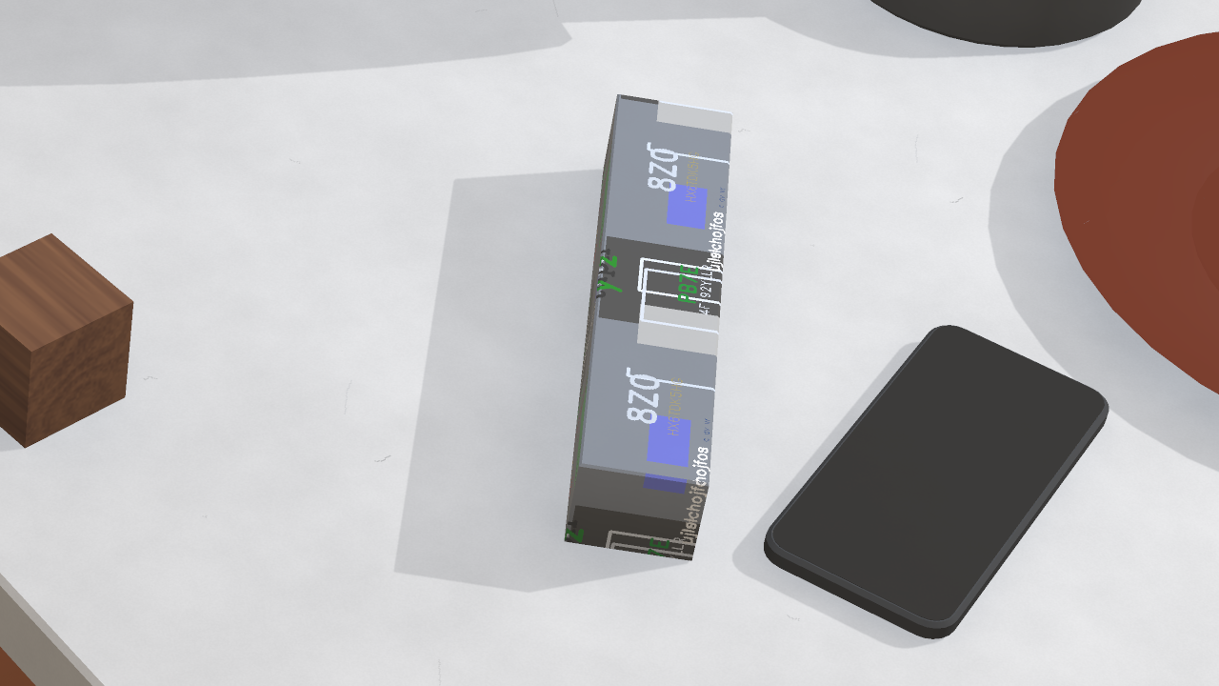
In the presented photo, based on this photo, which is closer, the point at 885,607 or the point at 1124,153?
the point at 885,607

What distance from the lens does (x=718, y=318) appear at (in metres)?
1.297

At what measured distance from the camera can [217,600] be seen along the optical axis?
1209 mm

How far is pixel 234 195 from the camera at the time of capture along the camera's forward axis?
1364 mm

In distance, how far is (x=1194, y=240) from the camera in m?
1.422

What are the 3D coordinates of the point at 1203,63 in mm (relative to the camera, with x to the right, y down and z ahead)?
(234, -110, 1493)

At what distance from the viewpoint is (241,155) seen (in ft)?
4.532

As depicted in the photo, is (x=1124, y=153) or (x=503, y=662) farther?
(x=1124, y=153)

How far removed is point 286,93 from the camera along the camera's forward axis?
1.413 m

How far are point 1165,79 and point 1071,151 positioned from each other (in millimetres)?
70

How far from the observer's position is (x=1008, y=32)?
1.496 meters

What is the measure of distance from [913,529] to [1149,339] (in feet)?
0.455

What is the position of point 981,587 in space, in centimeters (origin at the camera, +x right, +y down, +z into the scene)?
(12.4, 8.1, 125.8)

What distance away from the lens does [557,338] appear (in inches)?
52.39

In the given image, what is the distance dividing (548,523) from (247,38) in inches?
10.81

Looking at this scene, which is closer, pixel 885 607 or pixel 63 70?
pixel 885 607

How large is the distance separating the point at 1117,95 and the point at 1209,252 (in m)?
0.083

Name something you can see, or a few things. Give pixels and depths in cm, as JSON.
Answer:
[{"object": "phone", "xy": [937, 481], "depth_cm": 129.1}]
